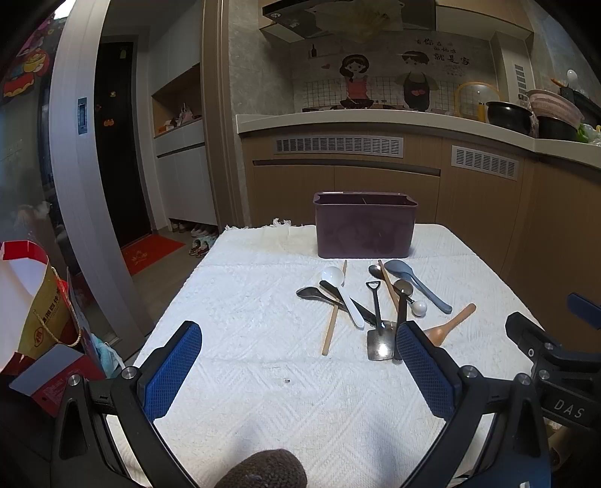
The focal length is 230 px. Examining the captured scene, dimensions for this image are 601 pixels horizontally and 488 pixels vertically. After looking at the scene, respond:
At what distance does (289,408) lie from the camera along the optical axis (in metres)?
0.185

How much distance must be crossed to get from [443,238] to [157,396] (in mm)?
583

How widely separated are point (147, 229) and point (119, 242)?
0.351 metres

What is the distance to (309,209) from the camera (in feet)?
3.572

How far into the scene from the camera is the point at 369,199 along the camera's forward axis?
0.441 meters

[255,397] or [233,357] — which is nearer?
[255,397]

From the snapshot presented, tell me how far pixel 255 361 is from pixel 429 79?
1570 millimetres

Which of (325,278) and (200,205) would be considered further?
(200,205)

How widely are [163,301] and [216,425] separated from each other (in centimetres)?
121.2

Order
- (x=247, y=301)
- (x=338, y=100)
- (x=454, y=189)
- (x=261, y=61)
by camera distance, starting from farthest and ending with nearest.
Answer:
1. (x=338, y=100)
2. (x=261, y=61)
3. (x=454, y=189)
4. (x=247, y=301)

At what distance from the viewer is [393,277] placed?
1.192 feet

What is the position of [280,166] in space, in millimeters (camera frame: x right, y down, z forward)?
(-94, -430, 1057)

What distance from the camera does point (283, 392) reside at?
0.661 ft

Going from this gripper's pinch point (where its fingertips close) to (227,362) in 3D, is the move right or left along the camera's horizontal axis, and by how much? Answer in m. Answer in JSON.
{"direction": "left", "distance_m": 0.082}

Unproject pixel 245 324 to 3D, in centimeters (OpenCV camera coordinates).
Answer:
(-7.2, 9.1, 29.1)

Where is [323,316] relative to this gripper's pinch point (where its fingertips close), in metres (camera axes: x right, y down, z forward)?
(0.033, 0.045, 0.168)

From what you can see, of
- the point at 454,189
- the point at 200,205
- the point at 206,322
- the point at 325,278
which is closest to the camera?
the point at 206,322

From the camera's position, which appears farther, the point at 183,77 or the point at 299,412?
the point at 183,77

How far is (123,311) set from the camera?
2.371 feet

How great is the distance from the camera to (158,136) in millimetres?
1664

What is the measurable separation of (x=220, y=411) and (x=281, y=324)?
13.9cm

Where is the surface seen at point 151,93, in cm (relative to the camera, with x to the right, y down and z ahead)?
(-141.5, -155.4, 145.9)

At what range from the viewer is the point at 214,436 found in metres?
0.154

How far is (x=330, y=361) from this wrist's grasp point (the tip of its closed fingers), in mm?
135

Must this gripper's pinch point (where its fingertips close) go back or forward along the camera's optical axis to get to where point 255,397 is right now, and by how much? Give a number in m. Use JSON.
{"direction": "forward", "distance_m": 0.065}

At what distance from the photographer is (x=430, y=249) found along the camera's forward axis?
438 millimetres

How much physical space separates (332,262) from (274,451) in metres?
0.322
